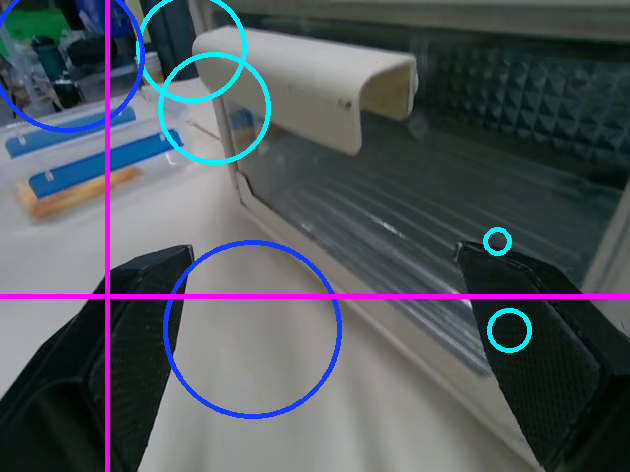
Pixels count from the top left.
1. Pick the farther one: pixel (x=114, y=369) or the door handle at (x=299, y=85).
The door handle at (x=299, y=85).
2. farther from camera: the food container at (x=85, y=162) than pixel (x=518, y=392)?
Yep.
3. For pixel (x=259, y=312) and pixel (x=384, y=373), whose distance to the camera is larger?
Pixel (x=259, y=312).
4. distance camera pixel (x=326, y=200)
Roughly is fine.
31 cm.
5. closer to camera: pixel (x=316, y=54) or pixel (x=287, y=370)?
Pixel (x=316, y=54).
